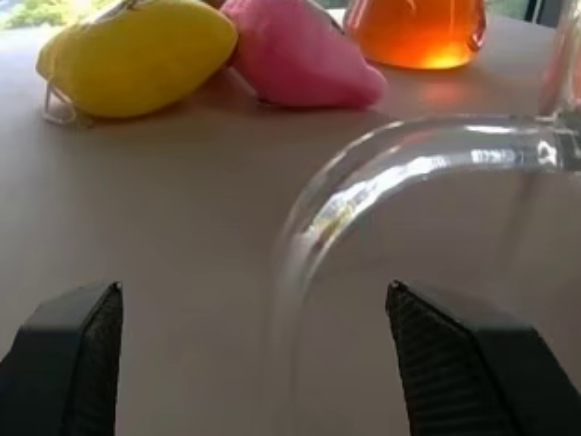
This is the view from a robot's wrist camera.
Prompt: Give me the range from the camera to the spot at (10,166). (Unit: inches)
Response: About 11.9 inches

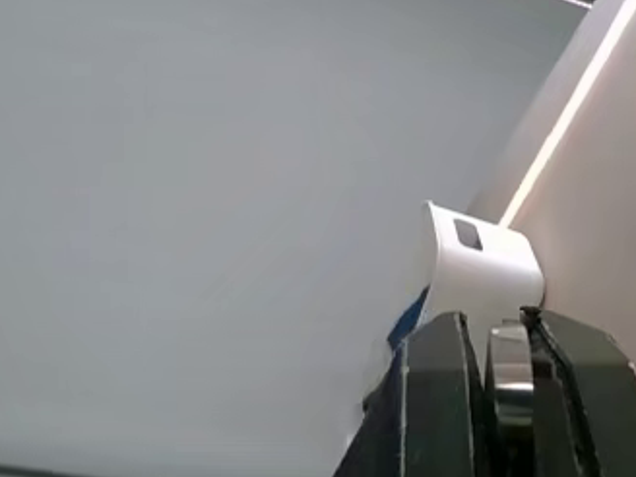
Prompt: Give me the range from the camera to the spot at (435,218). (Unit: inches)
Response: About 23.0 inches

